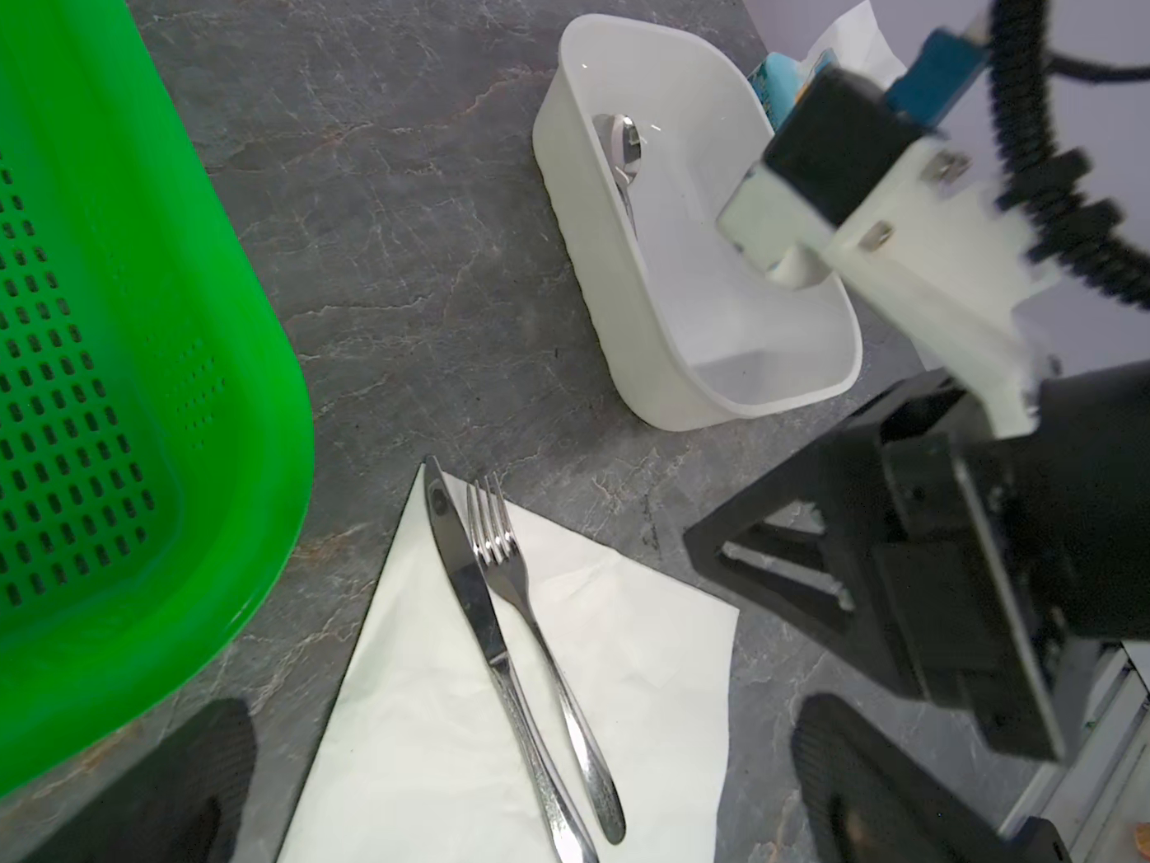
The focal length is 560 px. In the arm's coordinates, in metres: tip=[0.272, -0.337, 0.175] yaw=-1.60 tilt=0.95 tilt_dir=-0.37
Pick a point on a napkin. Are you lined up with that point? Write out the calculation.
Napkin: at (416, 833)
Spot straight below the gripper: (342, 701)
Error right in the picture ~ 0.034 m
Error up in the picture ~ -0.045 m
Picture right, in the arm's axes = (cos(yaw), sin(yaw)) = (cos(-1.60), sin(-1.60)) = (-0.029, -1.000)
Picture up, in the arm's axes = (-sin(yaw), cos(yaw)) = (1.000, -0.029)
Move = error right * picture right + error up * picture up = 0.034 * (-0.029, -1.000) + (-0.045) * (1.000, -0.029) = (-0.046, -0.033) m
Goal = tip + move = (0.272, -0.337) + (-0.046, -0.033) = (0.226, -0.370) m
Length of the move = sqrt((-0.046)**2 + (-0.033)**2) = 0.057 m
Lined up (within 0.02 m)? 0.057 >= 0.02, so no
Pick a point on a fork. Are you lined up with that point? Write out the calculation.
Fork: at (493, 538)
Spot straight below the gripper: (342, 701)
Error right in the picture ~ 0.065 m
Error up in the picture ~ 0.067 m
Picture right, in the arm's axes = (cos(yaw), sin(yaw)) = (cos(-1.60), sin(-1.60)) = (-0.029, -1.000)
Picture up, in the arm's axes = (-sin(yaw), cos(yaw)) = (1.000, -0.029)
Move = error right * picture right + error up * picture up = 0.065 * (-0.029, -1.000) + 0.067 * (1.000, -0.029) = (0.065, -0.067) m
Goal = tip + move = (0.272, -0.337) + (0.065, -0.067) = (0.337, -0.404) m
Length of the move = sqrt(0.065**2 + (-0.067)**2) = 0.093 m
Lined up (within 0.02 m)? 0.093 >= 0.02, so no
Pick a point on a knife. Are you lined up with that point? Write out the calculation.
Knife: at (570, 837)
Spot straight below the gripper: (342, 701)
Error right in the picture ~ 0.104 m
Error up in the picture ~ -0.053 m
Picture right, in the arm's axes = (cos(yaw), sin(yaw)) = (cos(-1.60), sin(-1.60)) = (-0.029, -1.000)
Picture up, in the arm's axes = (-sin(yaw), cos(yaw)) = (1.000, -0.029)
Move = error right * picture right + error up * picture up = 0.104 * (-0.029, -1.000) + (-0.053) * (1.000, -0.029) = (-0.056, -0.102) m
Goal = tip + move = (0.272, -0.337) + (-0.056, -0.102) = (0.216, -0.439) m
Length of the move = sqrt((-0.056)**2 + (-0.102)**2) = 0.116 m
Lined up (within 0.02 m)? 0.116 >= 0.02, so no
